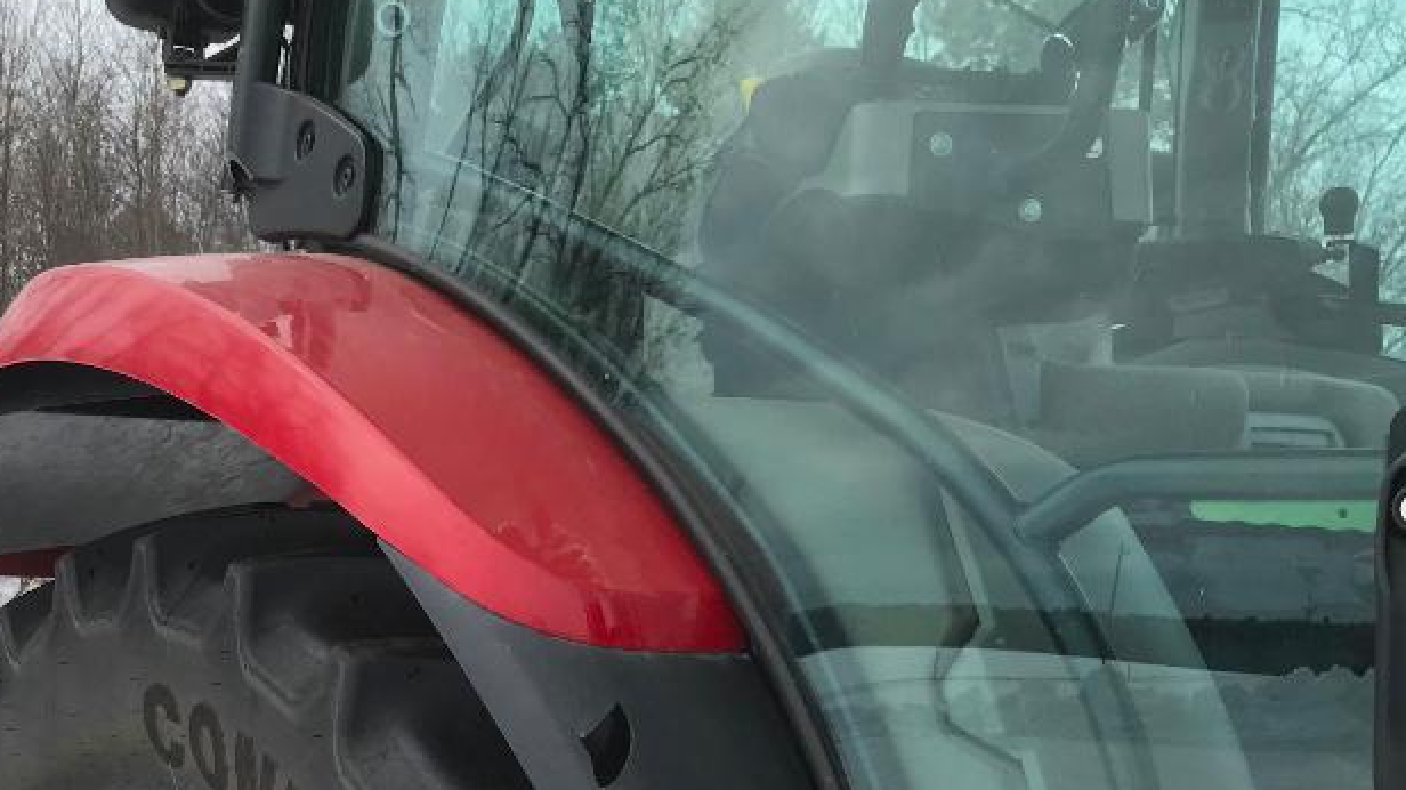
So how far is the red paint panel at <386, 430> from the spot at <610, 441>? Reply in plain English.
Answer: It comes to 0.18 m.
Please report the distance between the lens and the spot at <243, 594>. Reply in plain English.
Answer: I'd estimate 2.74 m.
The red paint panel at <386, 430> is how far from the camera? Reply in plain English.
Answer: That's 2.54 m.
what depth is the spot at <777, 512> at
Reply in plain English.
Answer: It's 2.44 m away.
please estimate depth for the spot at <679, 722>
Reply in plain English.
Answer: Its depth is about 2.40 m.
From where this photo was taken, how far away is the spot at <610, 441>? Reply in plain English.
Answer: The spot at <610, 441> sits about 2.56 m away.
